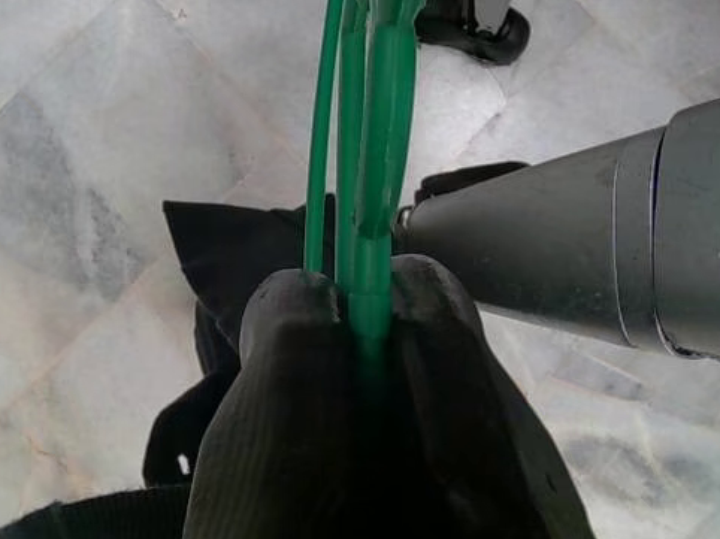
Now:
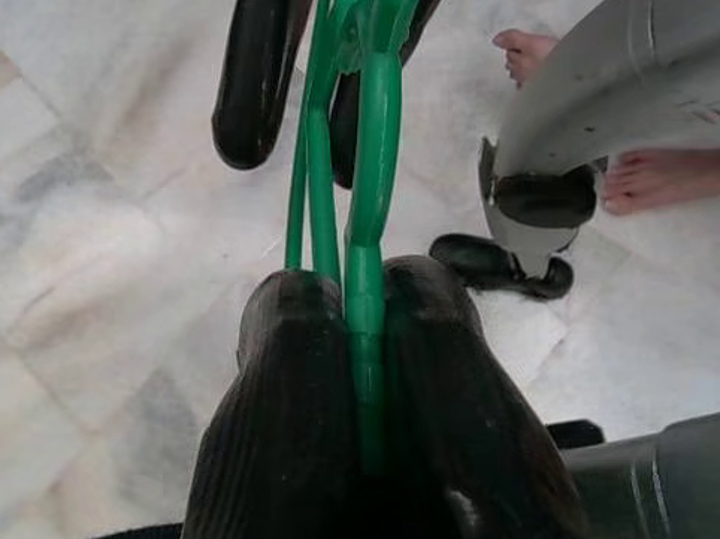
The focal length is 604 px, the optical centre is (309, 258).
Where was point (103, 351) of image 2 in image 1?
out of view
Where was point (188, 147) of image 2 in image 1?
out of view
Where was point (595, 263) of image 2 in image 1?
[554, 29]
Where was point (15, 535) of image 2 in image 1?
out of view
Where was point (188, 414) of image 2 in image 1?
[61, 150]
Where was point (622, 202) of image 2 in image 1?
out of view
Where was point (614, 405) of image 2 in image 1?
hidden
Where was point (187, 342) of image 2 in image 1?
[59, 62]
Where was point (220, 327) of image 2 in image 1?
[101, 48]
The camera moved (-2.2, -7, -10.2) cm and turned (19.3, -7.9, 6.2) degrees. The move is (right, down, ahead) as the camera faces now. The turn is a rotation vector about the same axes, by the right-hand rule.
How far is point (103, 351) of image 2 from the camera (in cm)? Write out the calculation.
Same point in image 1: out of view, so can't triangulate
Estimated depth ≈ 83.2 cm
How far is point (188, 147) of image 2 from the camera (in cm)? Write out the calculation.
Same point in image 1: out of view, so can't triangulate
Estimated depth ≈ 88.3 cm
